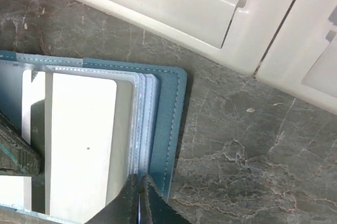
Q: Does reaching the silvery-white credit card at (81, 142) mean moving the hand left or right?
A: left
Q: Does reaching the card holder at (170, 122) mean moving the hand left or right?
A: right
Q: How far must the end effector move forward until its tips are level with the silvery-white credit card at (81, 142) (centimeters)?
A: 2.0
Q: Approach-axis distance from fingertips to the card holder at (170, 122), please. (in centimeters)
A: 2.2
